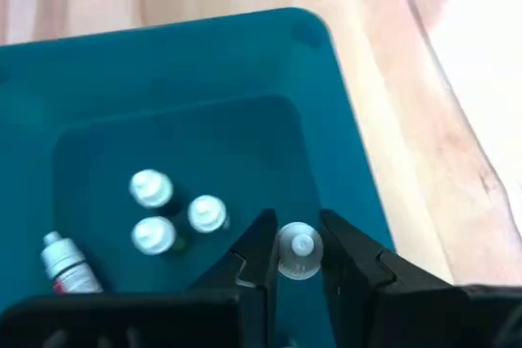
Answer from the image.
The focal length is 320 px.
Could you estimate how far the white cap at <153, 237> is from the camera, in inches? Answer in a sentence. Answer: Seen from the camera, the white cap at <153, 237> lies at a depth of 5.8 in.
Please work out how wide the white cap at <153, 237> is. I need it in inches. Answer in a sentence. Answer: Side to side, the width of the white cap at <153, 237> is about 0.8 in.
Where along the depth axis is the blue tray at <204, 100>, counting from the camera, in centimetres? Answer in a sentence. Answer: Seen from the camera, the blue tray at <204, 100> lies at a depth of 21.6 cm.
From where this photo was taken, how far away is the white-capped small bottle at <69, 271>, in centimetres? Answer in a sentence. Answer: The estimated depth of the white-capped small bottle at <69, 271> from the camera is 16.4 cm.
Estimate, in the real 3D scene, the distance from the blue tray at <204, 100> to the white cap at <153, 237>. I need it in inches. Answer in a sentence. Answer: distance from the blue tray at <204, 100> to the white cap at <153, 237> is roughly 4.1 in
